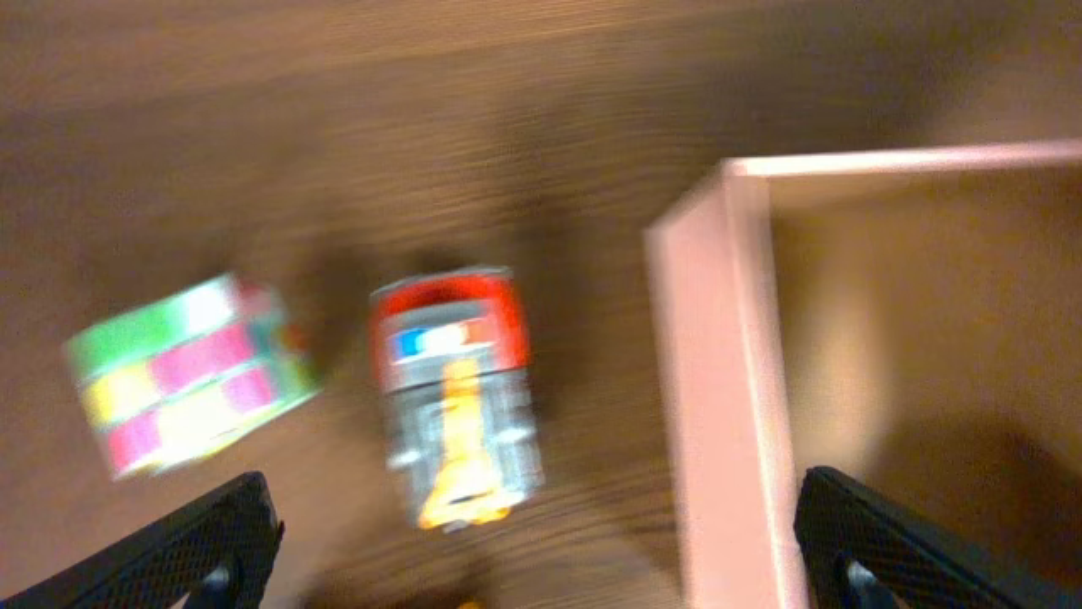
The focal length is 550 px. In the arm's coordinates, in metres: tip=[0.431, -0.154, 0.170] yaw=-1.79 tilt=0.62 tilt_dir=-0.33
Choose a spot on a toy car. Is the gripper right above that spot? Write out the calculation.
Toy car: at (453, 398)
Spot straight below the gripper: (516, 442)
Gap right in the picture ≈ -0.024 m
Gap up in the picture ≈ 0.016 m
Picture right, in the arm's axes = (cos(yaw), sin(yaw)) = (cos(-1.79), sin(-1.79)) = (-0.217, -0.976)
Picture up, in the arm's axes = (-sin(yaw), cos(yaw)) = (0.976, -0.217)
Move = gap right * picture right + gap up * picture up = -0.024 * (-0.217, -0.976) + 0.016 * (0.976, -0.217) = (0.021, 0.020) m
New position = tip + move = (0.431, -0.154) + (0.021, 0.020) = (0.452, -0.134) m
Length of the move = sqrt(0.021^2 + 0.020^2) = 0.029 m
Lined up (within 0.02 m)? 0.029 >= 0.02, so no
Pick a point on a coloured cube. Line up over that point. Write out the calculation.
Coloured cube: at (186, 373)
Spot straight below the gripper: (516, 442)
Gap right in the picture ≈ -0.126 m
Gap up in the picture ≈ 0.024 m
Picture right, in the arm's axes = (cos(yaw), sin(yaw)) = (cos(-1.79), sin(-1.79)) = (-0.217, -0.976)
Picture up, in the arm's axes = (-sin(yaw), cos(yaw)) = (0.976, -0.217)
Move = gap right * picture right + gap up * picture up = -0.126 * (-0.217, -0.976) + 0.024 * (0.976, -0.217) = (0.051, 0.118) m
New position = tip + move = (0.431, -0.154) + (0.051, 0.118) = (0.482, -0.036) m
Length of the move = sqrt(0.051^2 + 0.118^2) = 0.129 m
Lined up to begin with (within 0.02 m)? 0.129 >= 0.02, so no
